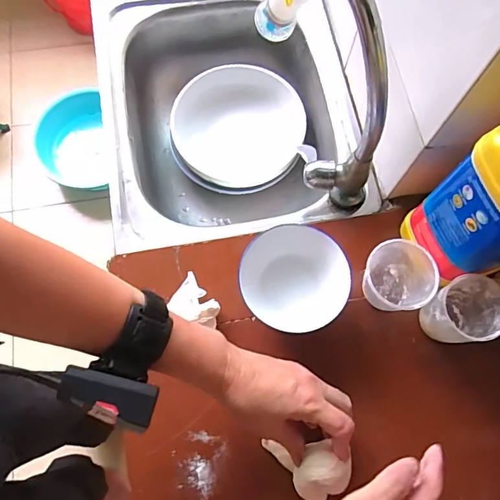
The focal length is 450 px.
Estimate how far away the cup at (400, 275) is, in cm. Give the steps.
Opposite edges: (362, 276), (439, 276)
True span ≈ 8.2 cm
Apparent span = 439 - 362 = 77 px
Distance from the camera = focal length * true span / apparent span = 450 * 8.2 / 77 = 47.9 cm
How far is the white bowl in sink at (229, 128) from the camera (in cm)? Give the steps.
Opposite edges: (169, 127), (306, 127)
True span ≈ 20.3 cm
Apparent span = 306 - 169 = 137 px
Distance from the camera = focal length * true span / apparent span = 450 * 20.3 / 137 = 66.7 cm
